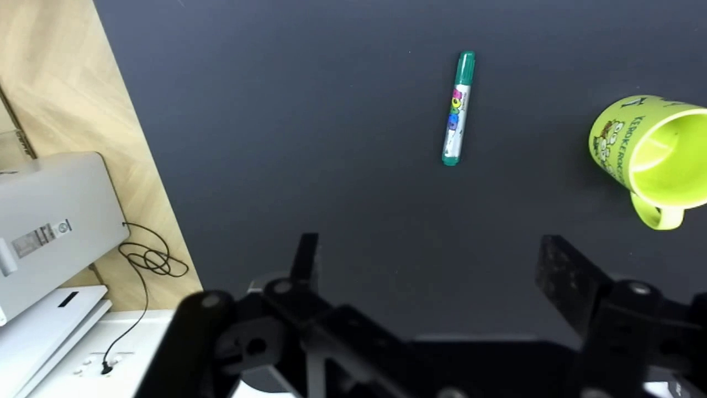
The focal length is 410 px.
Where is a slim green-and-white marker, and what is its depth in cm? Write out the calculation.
Location: (458, 108)
Edges: (449, 166), (467, 51)
Size in pixels = sqrt((467 - 449)^2 + (166 - 51)^2) = 116 px
Real size: about 11.9 cm
Distance = focal length * real size / size in pixels = 410 * 11.9 / 116 = 42.1 cm
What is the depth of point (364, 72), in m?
0.44
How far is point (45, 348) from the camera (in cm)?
138.3
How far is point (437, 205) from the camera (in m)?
0.48
